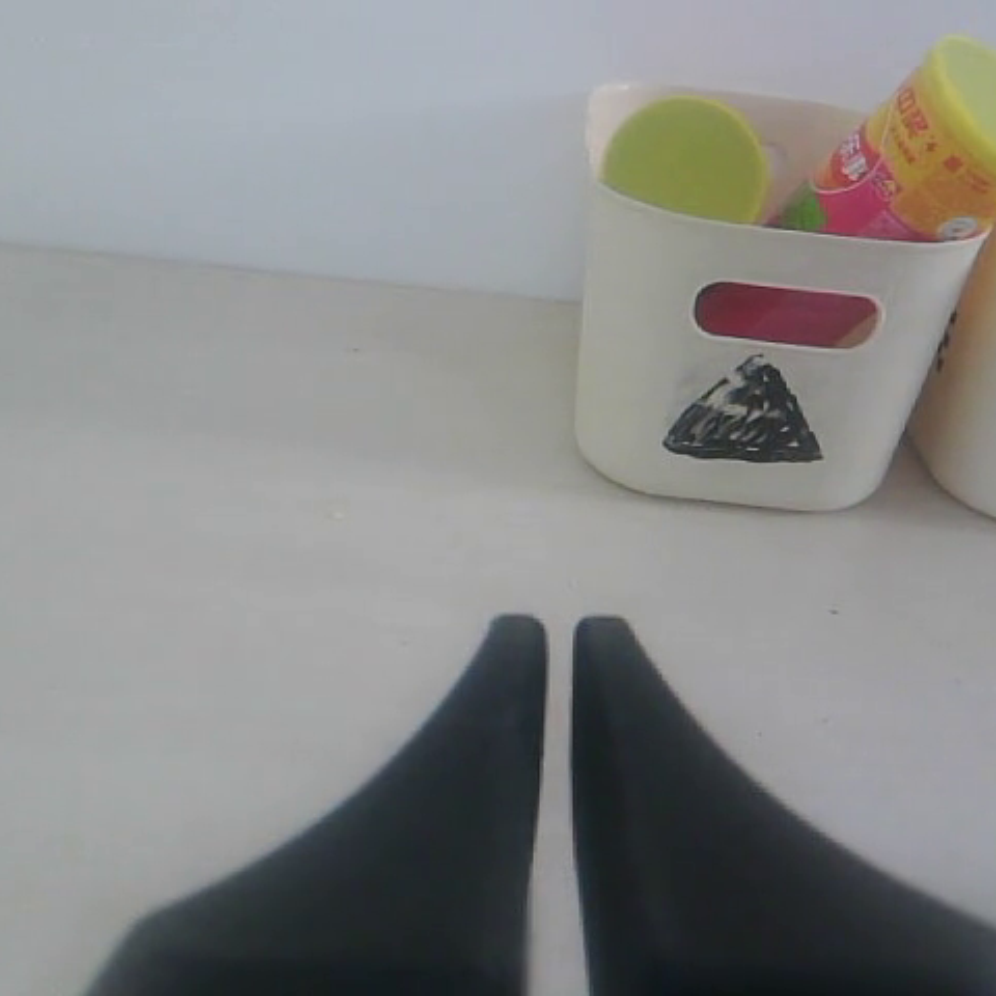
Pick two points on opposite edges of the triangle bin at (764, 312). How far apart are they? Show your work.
Real size ≈ 15.7 cm
Edge pixels: (584, 284), (948, 317)
Apparent size = sqrt((948 - 584)^2 + (317 - 284)^2) = 365 px
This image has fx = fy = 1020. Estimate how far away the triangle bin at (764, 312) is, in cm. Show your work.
Depth = focal length * real size / apparent size = 1020 * 15.7 / 365 = 43.9 cm
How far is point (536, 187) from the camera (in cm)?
63.9
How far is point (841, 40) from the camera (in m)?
0.592
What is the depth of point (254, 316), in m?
0.612
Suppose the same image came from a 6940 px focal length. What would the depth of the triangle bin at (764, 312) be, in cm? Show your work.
Depth = focal length * real size / apparent size = 6940 * 15.7 / 365 = 298.5 cm
